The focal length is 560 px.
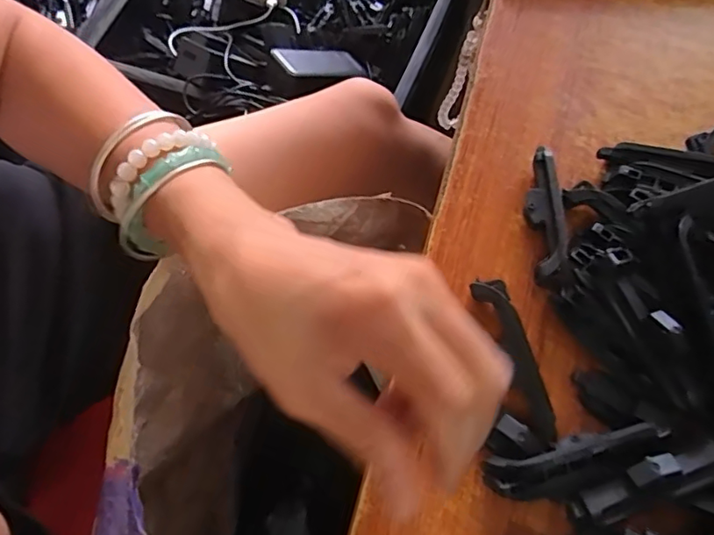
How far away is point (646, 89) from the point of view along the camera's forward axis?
328 mm

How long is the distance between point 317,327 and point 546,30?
0.877 ft

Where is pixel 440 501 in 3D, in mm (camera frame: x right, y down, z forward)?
(35, 99, 235)

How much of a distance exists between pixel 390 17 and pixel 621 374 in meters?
0.681

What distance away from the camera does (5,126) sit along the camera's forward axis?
0.294 m

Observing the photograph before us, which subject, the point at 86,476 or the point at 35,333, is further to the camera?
the point at 86,476

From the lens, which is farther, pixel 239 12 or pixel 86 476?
pixel 239 12

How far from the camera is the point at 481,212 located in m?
0.292

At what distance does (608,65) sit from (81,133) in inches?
11.60

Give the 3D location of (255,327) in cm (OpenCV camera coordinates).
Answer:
(-3.5, 2.1, 19.3)

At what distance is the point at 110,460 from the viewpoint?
0.274 meters

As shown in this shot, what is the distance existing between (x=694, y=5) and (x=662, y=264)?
205 millimetres

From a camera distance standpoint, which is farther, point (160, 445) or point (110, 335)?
point (110, 335)

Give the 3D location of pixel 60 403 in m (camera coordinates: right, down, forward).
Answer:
(-0.199, 0.091, 0.374)

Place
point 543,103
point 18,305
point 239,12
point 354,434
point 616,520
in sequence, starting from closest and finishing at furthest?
point 354,434
point 616,520
point 543,103
point 18,305
point 239,12

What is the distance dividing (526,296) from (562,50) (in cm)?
16.4

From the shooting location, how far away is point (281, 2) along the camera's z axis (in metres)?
0.791

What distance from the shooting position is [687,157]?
28.5cm

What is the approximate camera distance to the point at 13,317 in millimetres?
367

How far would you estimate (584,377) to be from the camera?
0.253m

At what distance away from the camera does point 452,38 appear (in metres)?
1.122

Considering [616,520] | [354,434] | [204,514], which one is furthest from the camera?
[204,514]

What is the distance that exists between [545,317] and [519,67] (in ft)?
0.510
